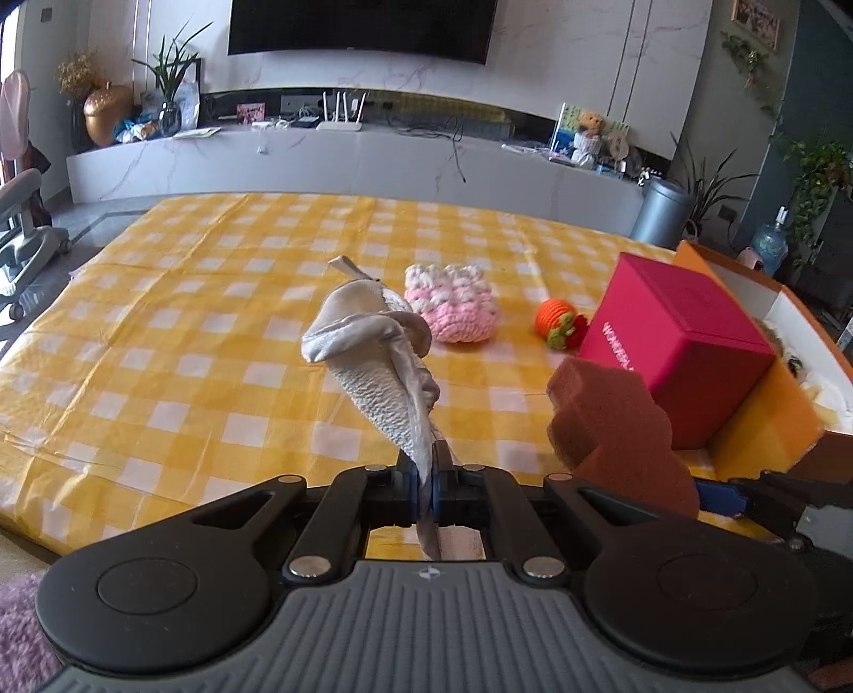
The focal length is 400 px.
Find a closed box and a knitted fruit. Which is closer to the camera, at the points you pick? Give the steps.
Closed box: pixel (677, 347), depth ≈ 22.1 cm
Knitted fruit: pixel (560, 323), depth ≈ 35.2 cm
Compare the depths: 22.1 < 35.2
Closer: closed box
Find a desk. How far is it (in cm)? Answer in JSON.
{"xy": [214, 299], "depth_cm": 35.2}
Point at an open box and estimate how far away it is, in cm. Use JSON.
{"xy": [768, 421], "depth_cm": 22.4}
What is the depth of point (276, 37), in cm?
125.8
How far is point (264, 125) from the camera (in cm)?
149.3
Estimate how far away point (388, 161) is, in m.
1.566
